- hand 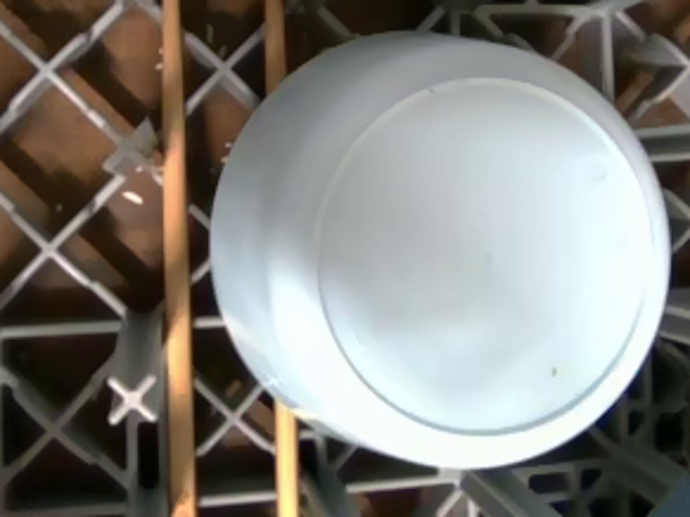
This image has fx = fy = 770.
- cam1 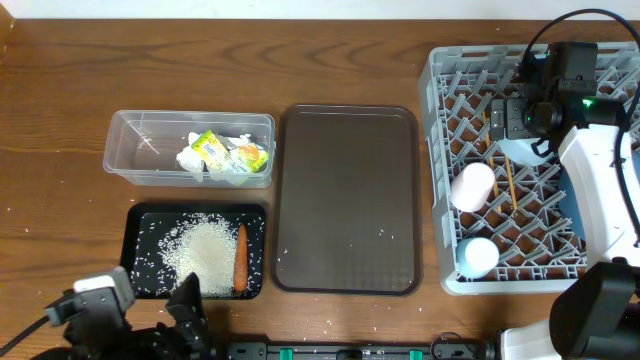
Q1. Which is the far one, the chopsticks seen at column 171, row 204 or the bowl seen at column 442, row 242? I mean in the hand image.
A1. My answer is the chopsticks.

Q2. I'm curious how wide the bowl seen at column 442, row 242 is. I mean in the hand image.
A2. 0.113 metres, roughly.

